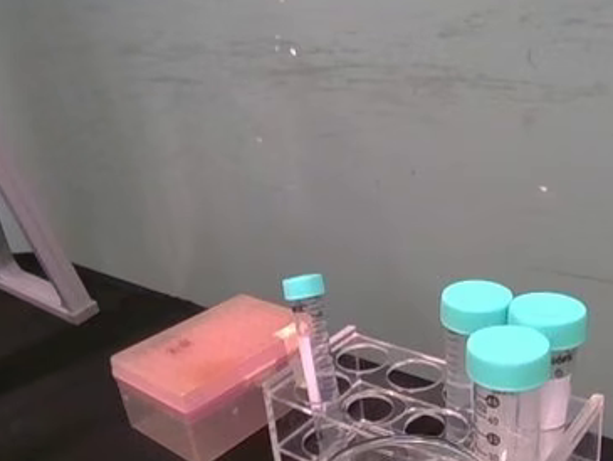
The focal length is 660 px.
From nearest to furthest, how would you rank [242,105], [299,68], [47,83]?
[299,68] → [242,105] → [47,83]

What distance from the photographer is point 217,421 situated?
402 mm

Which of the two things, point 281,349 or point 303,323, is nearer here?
point 303,323

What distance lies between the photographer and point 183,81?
985 millimetres

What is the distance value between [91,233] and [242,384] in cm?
101.1

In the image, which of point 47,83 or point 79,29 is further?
point 47,83

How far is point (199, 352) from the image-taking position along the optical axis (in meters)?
0.433

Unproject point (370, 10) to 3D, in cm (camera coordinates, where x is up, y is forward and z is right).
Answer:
(23.6, 72.8, 7.0)

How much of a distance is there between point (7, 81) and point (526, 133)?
1077 mm

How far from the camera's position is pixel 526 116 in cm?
64.4

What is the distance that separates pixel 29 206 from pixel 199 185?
456 mm

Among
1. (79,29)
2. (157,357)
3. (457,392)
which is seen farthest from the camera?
(79,29)

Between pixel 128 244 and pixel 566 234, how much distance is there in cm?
84.9

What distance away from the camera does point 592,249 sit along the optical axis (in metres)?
0.641

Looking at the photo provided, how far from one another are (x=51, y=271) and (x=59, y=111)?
0.724 m

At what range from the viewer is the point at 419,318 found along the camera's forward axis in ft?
2.717

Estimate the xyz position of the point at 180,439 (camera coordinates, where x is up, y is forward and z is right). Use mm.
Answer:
(-129, 406, -77)

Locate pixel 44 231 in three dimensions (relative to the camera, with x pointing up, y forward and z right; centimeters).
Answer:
(-0.2, 60.9, -23.3)

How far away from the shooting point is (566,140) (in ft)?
2.048

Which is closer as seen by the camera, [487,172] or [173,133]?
[487,172]

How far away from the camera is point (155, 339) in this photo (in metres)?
0.457

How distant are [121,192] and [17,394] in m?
0.729

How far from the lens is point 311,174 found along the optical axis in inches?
34.33
